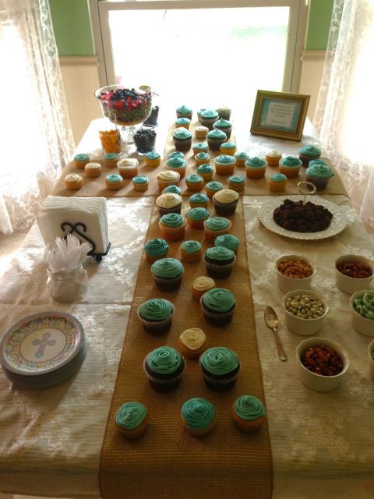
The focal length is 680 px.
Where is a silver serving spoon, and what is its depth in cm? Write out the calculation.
Pixel: (273, 326)
Edge pixels: (267, 306), (284, 359)
Size in the image = √((284 − 267)² + (359 − 306)²) = 56 px
Physical size ≈ 11.5 cm
Depth = focal length × physical size / size in the image = 680 × 11.5 / 56 = 139.6 cm
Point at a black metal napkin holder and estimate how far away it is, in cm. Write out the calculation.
Pixel: (84, 237)
Edge pixels: (64, 221), (104, 256)
Size in the image = √((104 − 64)² + (256 − 221)²) = 53 px
Physical size ≈ 12.2 cm
Depth = focal length × physical size / size in the image = 680 × 12.2 / 53 = 156.5 cm
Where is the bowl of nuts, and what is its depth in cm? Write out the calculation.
Pixel: (322, 363)
Edge pixels: (309, 337), (333, 388)
Size in the image = √((333 − 309)² + (388 − 337)²) = 56 px
Physical size ≈ 10.5 cm
Depth = focal length × physical size / size in the image = 680 × 10.5 / 56 = 127.5 cm
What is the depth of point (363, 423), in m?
1.215
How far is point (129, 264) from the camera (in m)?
1.570
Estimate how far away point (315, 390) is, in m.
1.264
